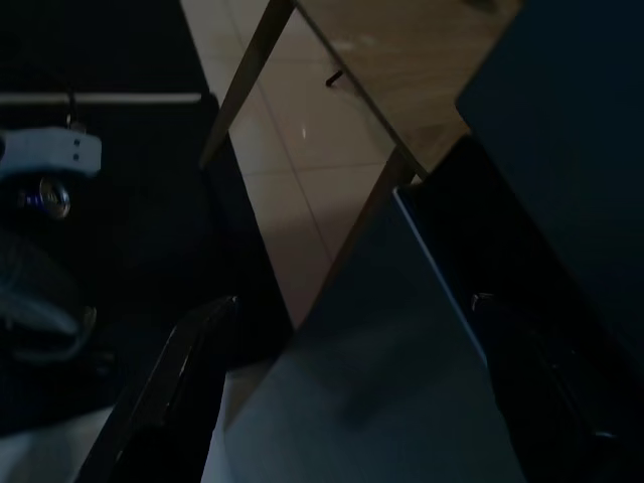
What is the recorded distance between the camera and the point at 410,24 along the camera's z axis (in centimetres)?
55.0

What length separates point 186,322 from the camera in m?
0.089

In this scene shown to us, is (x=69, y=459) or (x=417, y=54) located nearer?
(x=417, y=54)

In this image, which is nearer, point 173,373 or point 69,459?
point 173,373

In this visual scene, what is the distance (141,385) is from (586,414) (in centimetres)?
7.5

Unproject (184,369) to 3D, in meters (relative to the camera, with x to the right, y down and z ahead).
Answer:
(-0.026, 0.025, 0.075)

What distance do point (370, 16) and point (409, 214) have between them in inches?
16.84

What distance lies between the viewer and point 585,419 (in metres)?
0.065

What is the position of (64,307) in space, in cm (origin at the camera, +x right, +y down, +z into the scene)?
(-39.3, 11.1, 62.0)

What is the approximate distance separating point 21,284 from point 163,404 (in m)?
0.605

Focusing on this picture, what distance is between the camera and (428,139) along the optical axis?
1.419 ft

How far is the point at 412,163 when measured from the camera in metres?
0.432

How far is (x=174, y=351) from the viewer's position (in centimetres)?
7.9

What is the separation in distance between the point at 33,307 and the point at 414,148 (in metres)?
0.564

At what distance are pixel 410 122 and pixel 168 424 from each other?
424mm

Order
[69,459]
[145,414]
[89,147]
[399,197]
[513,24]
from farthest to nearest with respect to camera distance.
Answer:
[69,459], [89,147], [399,197], [513,24], [145,414]

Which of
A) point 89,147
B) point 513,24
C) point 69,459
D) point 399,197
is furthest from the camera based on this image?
point 69,459

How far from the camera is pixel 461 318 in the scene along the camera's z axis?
19.2cm

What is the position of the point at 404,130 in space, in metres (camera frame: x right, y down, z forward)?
(0.088, -0.112, 0.434)

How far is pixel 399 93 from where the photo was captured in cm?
46.6

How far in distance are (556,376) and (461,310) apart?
0.122 m

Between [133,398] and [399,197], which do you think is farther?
[399,197]

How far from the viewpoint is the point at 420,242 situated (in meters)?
0.207
